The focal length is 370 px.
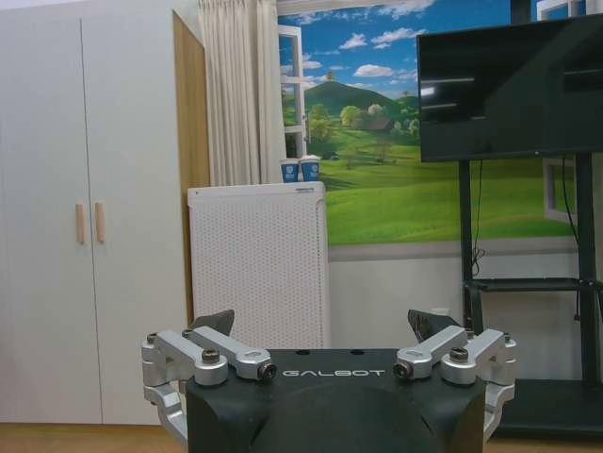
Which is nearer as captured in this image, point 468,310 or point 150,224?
point 150,224

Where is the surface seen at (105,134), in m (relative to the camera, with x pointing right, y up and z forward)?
(-0.811, 0.405, 1.524)

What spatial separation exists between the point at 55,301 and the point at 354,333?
1.398 m

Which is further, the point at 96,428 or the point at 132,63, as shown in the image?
the point at 96,428

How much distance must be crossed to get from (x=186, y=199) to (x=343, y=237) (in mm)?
812

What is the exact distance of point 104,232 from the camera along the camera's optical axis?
1539 millimetres

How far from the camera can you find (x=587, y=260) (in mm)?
1663

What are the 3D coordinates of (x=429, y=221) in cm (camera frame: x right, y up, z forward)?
(64.1, 5.7, 187.5)

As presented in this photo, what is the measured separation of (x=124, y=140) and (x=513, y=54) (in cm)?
167.2

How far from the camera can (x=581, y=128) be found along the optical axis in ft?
5.064

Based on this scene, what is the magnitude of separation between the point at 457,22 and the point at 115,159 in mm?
1739

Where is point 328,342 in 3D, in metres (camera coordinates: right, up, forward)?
(0.102, -0.428, 1.456)

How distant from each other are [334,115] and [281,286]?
0.957 m

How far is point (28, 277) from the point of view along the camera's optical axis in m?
1.580

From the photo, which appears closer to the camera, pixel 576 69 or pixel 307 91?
pixel 576 69

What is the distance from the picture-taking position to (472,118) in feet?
5.256

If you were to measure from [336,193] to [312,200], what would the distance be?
19.37 inches

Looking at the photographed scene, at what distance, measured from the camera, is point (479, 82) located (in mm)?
1591

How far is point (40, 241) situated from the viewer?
61.75 inches

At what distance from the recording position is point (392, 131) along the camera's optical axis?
1.882m

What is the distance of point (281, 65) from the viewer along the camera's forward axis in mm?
1937
